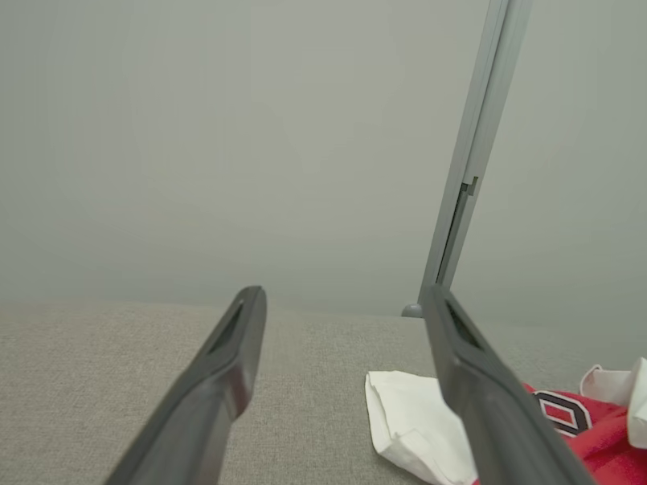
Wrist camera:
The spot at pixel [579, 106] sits 26.1 in from the camera.
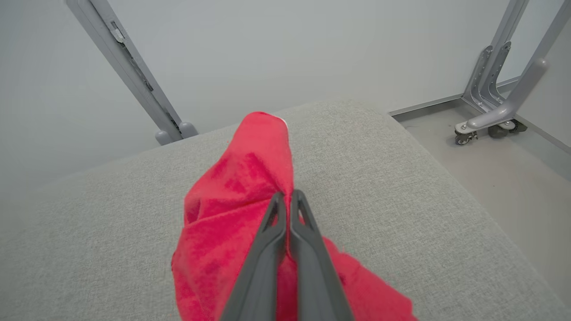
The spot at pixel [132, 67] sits 19.7 in from the camera.
